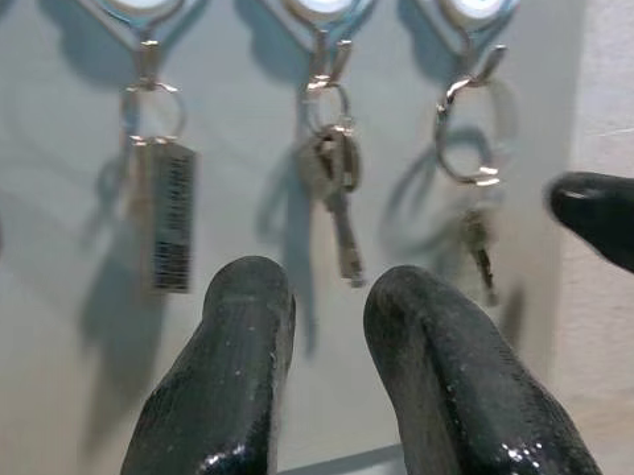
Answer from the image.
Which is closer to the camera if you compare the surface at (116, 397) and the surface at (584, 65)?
the surface at (116, 397)
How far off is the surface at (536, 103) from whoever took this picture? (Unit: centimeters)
roughly 23.0 centimeters
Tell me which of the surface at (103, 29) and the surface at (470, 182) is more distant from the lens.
the surface at (470, 182)
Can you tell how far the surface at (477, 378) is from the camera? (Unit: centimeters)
roughly 6.6 centimeters
